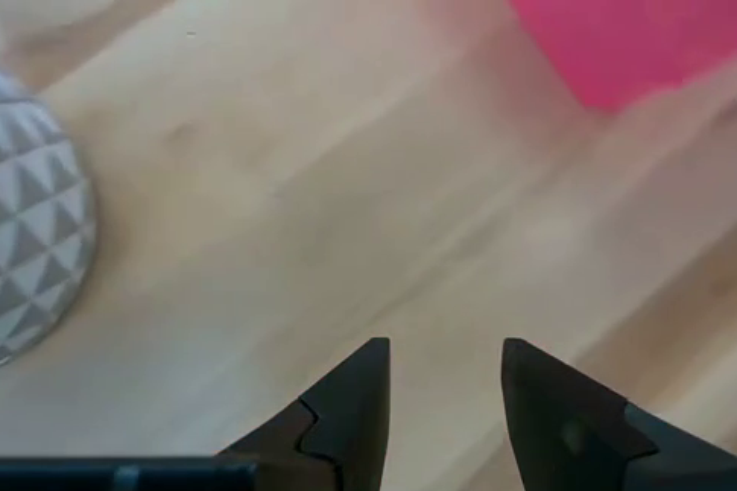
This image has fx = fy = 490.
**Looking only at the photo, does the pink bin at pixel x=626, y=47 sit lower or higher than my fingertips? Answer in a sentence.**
The pink bin at pixel x=626, y=47 is higher in the photo.

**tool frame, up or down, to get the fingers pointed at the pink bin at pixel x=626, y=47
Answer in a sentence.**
To aim directly at the pink bin at pixel x=626, y=47, the end effector must shift, in its own frame, up.

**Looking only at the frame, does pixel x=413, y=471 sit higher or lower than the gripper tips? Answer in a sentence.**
In the frame, pixel x=413, y=471 appears lower than the gripper tips.

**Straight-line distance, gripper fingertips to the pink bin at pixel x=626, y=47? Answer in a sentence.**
From the end effector fingertips to the pink bin it is 180 millimetres.

